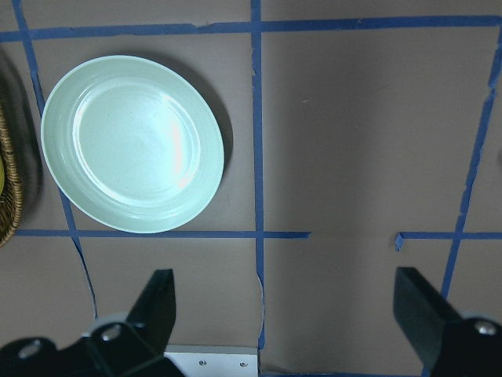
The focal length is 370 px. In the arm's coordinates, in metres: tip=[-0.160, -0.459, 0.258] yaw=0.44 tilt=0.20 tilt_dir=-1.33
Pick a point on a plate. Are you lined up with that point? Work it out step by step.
Plate: pixel (133, 145)
Where the gripper would land: (281, 130)
Error right in the picture ~ -0.164 m
Error up in the picture ~ -0.016 m
Picture right, in the arm's axes = (cos(yaw), sin(yaw)) = (cos(0.44), sin(0.44)) = (0.905, 0.426)
Picture up, in the arm's axes = (-sin(yaw), cos(yaw)) = (-0.426, 0.905)
Move = error right * picture right + error up * picture up = -0.164 * (0.905, 0.426) + (-0.016) * (-0.426, 0.905) = (-0.142, -0.084) m
Goal = tip + move = (-0.160, -0.459) + (-0.142, -0.084) = (-0.302, -0.543) m
Distance to move = sqrt((-0.142)**2 + (-0.084)**2) = 0.165 m
Lined up (within 0.02 m)? 0.165 >= 0.02, so no
